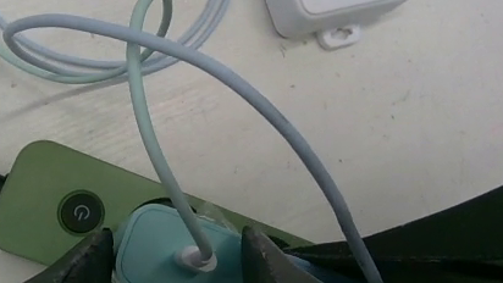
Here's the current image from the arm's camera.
(1) Would a gripper moving from the green power strip @ (x=38, y=206) to the light teal plug @ (x=159, y=257) need to go rightward in the frame?
Solution: Yes
(2) To swap the light teal plug @ (x=159, y=257) and the green power strip @ (x=38, y=206), which way should someone at the camera slide the green power strip @ (x=38, y=206), left or right?
Solution: Right
